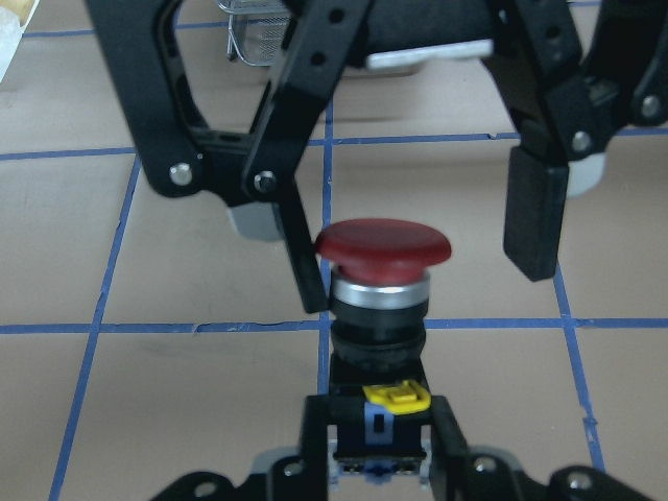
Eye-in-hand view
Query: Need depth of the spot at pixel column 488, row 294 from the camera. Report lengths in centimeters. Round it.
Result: The spot at pixel column 488, row 294 sits about 50 cm away.
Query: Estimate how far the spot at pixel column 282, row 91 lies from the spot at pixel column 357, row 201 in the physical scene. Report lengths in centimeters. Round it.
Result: ~45 cm
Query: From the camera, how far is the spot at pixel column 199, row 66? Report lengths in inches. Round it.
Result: Roughly 27 in from the viewpoint.
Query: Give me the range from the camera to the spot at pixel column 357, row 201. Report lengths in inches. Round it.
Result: Looks like 22 in.
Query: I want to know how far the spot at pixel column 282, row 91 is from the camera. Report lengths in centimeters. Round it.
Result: 11 cm or so.
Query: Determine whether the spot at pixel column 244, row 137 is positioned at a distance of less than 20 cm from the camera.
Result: Yes
